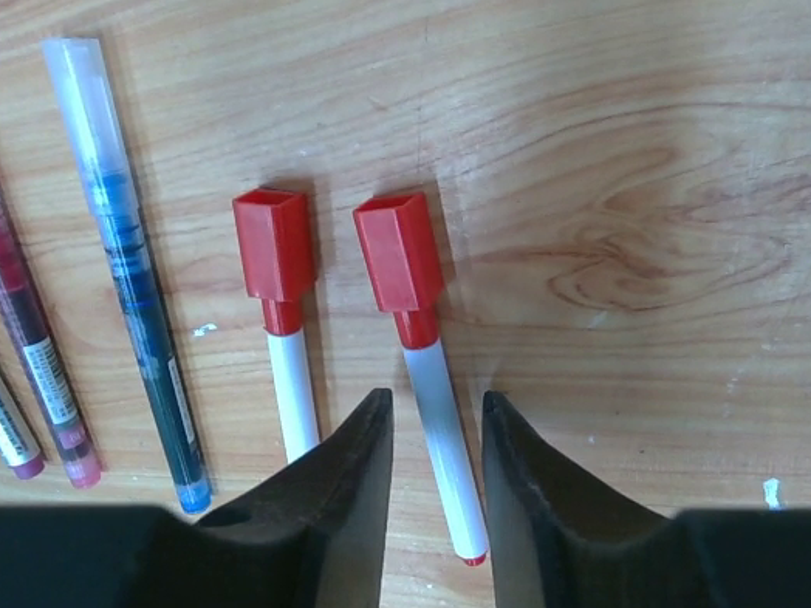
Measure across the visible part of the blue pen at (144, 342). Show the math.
Actual span ≈ 14.0 cm
Edge pixels: (69, 40), (187, 512)
Span in the image = √((187 - 69)² + (512 - 40)²) = 487 px
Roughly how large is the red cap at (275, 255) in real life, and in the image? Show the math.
Actual span ≈ 3.5 cm
Edge pixels: (268, 190), (285, 334)
Span in the image = √((285 - 268)² + (334 - 190)²) = 145 px
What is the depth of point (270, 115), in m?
0.133
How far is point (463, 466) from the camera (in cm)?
15.6
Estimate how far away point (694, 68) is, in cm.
10.5
